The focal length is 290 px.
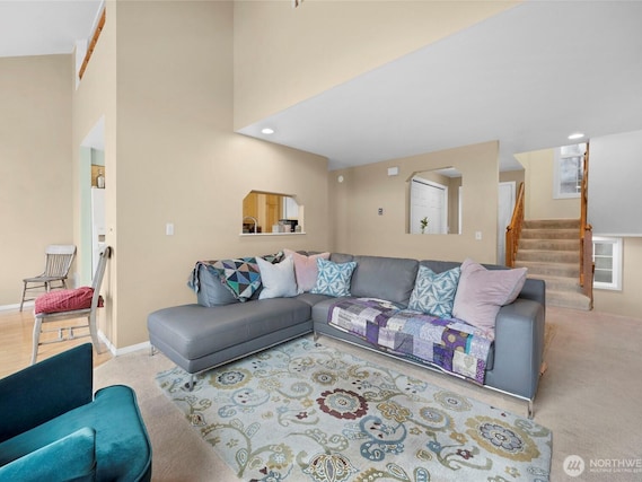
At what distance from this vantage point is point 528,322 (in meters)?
1.90

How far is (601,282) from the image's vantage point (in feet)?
19.4

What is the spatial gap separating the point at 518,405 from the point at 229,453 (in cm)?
185

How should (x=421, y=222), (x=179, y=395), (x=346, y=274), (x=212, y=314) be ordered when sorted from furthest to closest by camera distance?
(x=421, y=222) > (x=346, y=274) > (x=212, y=314) > (x=179, y=395)

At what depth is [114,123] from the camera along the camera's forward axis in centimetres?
260

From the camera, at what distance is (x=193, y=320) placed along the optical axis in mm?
2287

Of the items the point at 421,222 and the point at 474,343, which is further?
the point at 421,222

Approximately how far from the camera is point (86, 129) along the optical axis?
3627 mm

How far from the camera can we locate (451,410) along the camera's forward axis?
1924 millimetres

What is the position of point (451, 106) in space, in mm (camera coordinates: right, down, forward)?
(1282, -1328, 2986)

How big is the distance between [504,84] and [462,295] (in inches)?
70.7

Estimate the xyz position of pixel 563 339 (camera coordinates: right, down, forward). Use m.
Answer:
(2.53, 1.03, 3.23)

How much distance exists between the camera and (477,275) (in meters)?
2.39

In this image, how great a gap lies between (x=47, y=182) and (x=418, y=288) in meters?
5.40

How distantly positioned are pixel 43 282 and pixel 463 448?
5408mm

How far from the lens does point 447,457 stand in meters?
1.52

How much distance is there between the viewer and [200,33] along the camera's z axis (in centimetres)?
316

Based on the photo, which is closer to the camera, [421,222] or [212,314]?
[212,314]

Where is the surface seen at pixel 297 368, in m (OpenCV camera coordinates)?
(-0.20, 1.05, 2.41)

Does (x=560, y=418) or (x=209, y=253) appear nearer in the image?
(x=560, y=418)

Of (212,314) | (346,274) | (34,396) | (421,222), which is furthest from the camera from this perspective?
(421,222)

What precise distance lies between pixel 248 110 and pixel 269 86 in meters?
0.38

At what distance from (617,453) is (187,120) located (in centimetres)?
408
